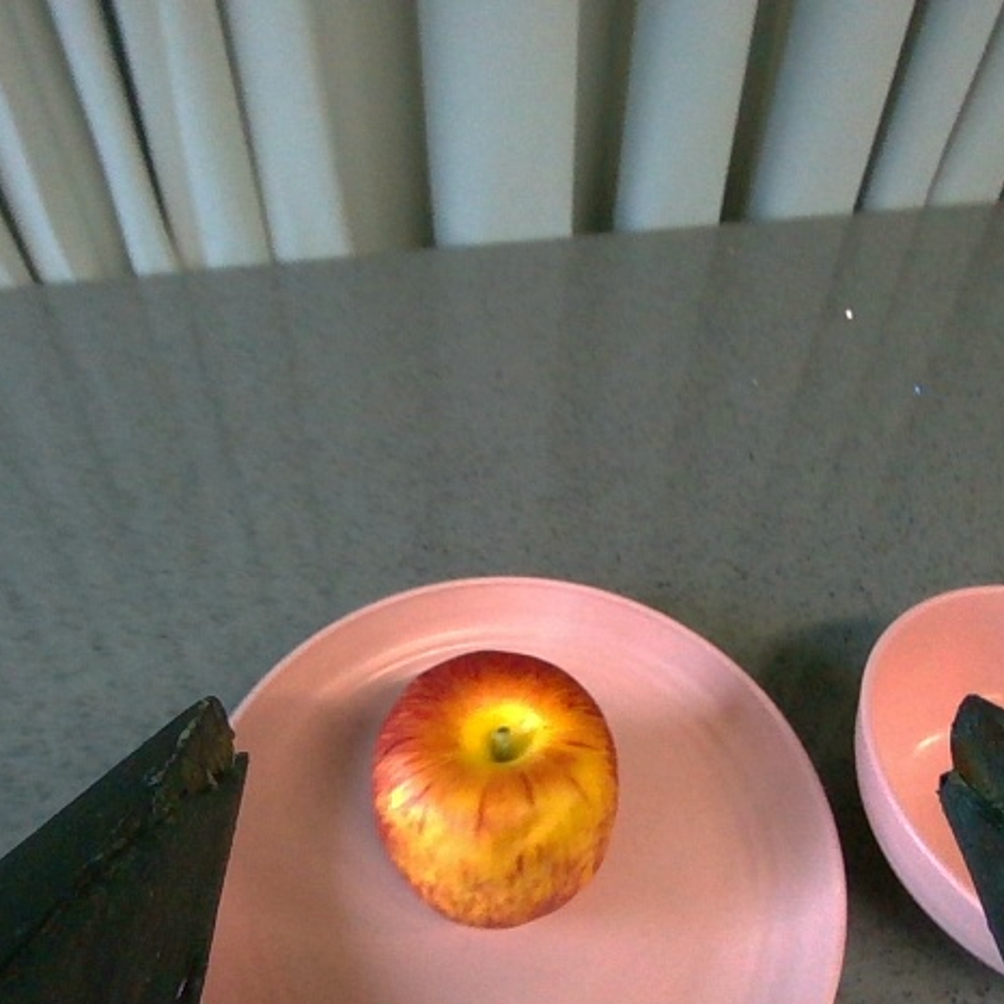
In the real scene, the apple located at (492, 770) and the shallow pink plate located at (707, 925) are separated by ninety-one millimetres, point to point.
The physical width of the apple comes out to sixty-five millimetres.
The camera sees the apple at a depth of two hundred twenty-two millimetres.
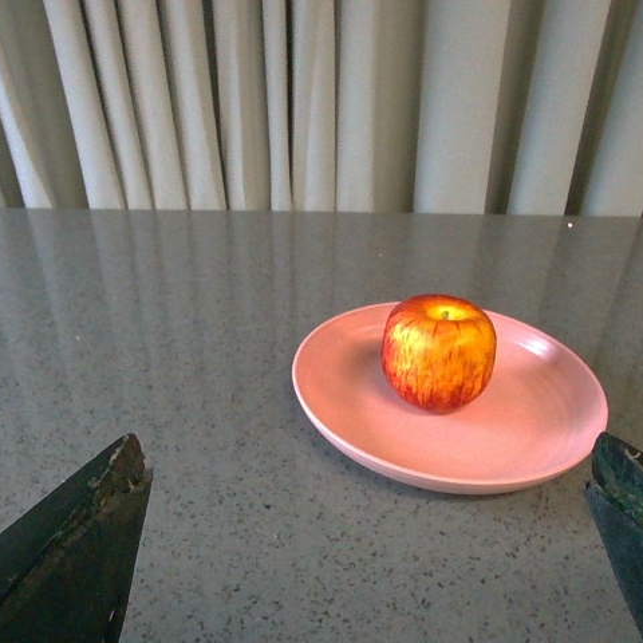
In the real scene, the apple located at (440, 338) and the plate located at (535, 422) are separated by eighty-seven millimetres, point to point.
The camera sees the apple at a depth of three hundred ten millimetres.
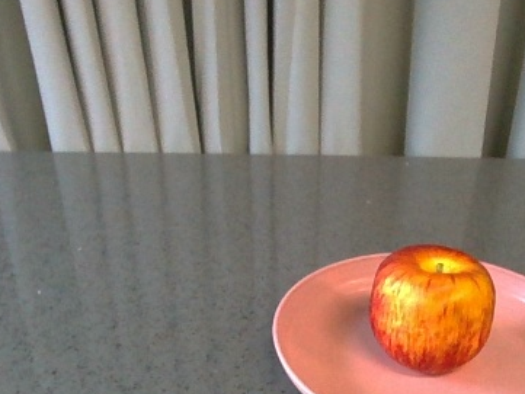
The camera sees the apple at a depth of three hundred nine millimetres.
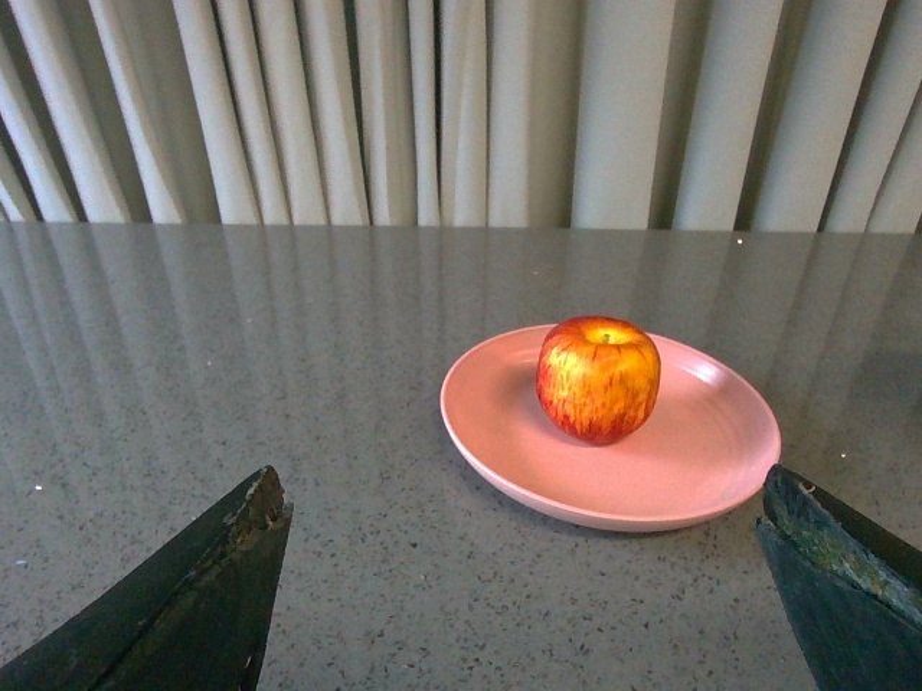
The camera sees the shallow pink plate at a depth of three hundred thirty-two millimetres.
